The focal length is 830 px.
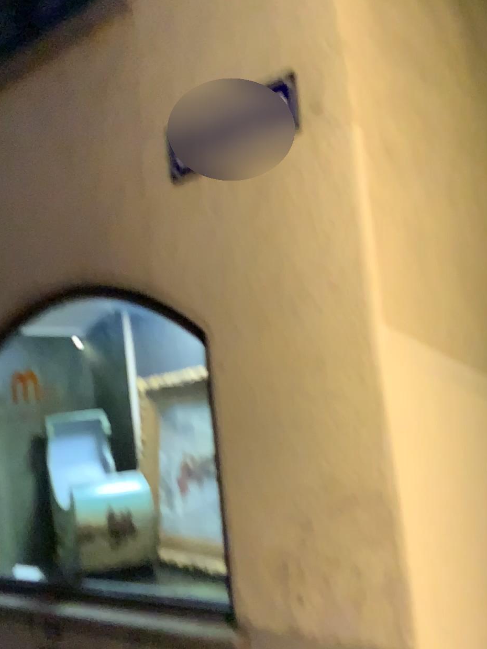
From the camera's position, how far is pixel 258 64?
295cm

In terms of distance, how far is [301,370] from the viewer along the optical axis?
9.23 ft

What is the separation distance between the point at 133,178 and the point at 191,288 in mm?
580

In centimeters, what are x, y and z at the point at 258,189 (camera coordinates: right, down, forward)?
(5, -48, 295)

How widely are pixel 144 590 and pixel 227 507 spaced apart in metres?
0.71

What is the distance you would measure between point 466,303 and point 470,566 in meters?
1.14

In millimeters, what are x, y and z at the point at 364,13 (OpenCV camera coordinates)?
(420, -1082, 2946)

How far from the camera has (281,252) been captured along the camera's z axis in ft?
9.43

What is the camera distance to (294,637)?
2.82 meters

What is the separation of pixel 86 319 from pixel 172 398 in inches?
28.6

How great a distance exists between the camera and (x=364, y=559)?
104 inches

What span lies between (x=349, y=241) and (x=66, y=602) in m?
2.20

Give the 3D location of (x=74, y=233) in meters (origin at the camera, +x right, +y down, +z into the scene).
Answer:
(-0.76, -0.41, 3.71)

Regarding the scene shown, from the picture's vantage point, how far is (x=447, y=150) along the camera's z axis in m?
3.74

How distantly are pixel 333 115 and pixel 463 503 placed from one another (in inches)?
60.9

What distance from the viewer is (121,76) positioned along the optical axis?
346 centimetres

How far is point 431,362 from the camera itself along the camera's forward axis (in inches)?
118

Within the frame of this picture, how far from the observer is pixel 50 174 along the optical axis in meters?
3.82
